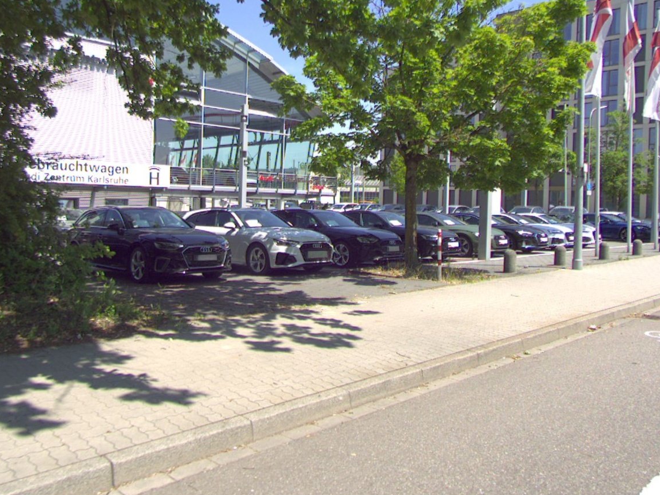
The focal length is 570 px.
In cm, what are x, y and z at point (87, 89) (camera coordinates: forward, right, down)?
(2425, -1091, -687)

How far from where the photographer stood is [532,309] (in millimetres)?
8435

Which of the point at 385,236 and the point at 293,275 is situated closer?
the point at 293,275

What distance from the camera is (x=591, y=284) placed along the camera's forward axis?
11269 millimetres

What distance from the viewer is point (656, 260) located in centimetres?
1700

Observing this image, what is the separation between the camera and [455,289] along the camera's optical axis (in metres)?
9.82

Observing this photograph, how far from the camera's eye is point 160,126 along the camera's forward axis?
1807 inches

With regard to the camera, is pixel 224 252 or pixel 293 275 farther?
pixel 293 275

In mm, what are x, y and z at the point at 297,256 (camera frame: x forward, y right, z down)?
(11475, -668, 169)

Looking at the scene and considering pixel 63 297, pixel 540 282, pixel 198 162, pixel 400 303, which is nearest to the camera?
pixel 63 297

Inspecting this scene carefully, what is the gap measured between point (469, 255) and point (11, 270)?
47.8 ft

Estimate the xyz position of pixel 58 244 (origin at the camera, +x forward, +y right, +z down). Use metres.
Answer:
(6.41, -3.20, -0.02)

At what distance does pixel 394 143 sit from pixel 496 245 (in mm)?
7011

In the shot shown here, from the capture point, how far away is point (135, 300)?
7.53m

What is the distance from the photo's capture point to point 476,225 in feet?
60.0

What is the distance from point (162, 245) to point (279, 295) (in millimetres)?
2632

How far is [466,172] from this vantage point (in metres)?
13.5

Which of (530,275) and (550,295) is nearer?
(550,295)

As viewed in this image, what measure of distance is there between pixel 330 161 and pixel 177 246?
4410 mm

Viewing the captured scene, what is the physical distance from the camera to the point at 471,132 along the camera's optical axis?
11.7 meters

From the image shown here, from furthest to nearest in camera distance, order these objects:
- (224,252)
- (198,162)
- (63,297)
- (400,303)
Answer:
(198,162) → (224,252) → (400,303) → (63,297)

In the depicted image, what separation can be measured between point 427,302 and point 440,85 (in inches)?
155

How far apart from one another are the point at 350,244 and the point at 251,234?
2.79m
